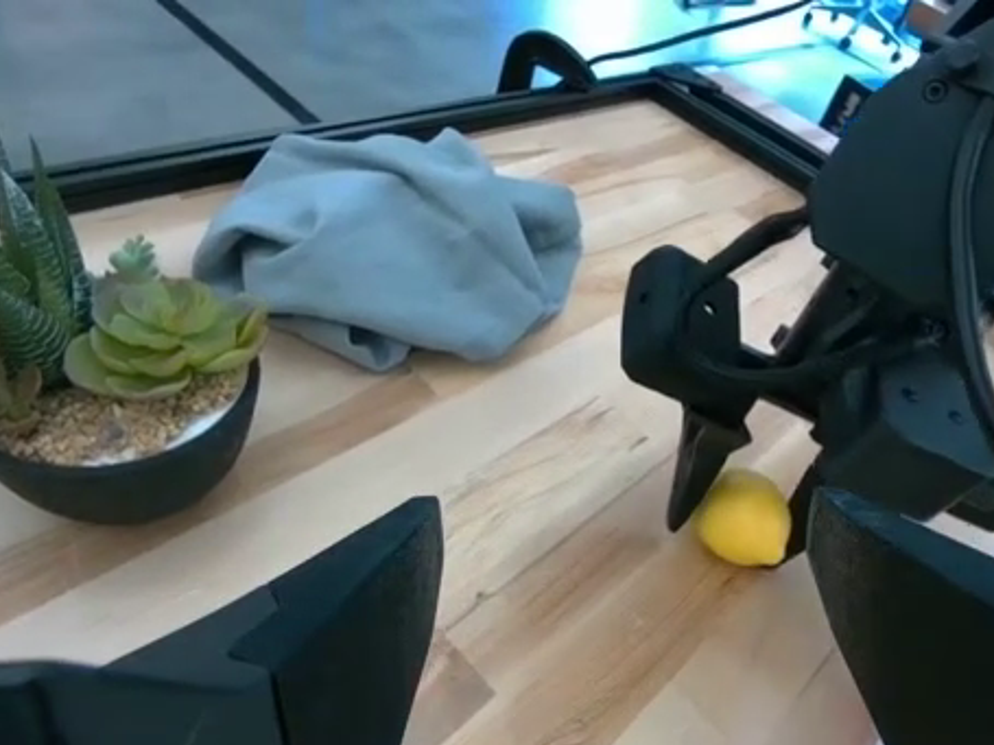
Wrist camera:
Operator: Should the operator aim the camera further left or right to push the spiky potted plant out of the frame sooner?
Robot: right
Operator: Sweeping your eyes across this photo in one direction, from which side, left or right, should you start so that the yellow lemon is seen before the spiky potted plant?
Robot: right
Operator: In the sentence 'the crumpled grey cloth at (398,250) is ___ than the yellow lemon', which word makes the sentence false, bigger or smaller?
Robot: smaller
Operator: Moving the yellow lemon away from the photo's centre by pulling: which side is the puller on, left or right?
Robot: right
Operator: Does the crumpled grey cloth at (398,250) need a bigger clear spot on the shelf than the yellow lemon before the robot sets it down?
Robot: yes
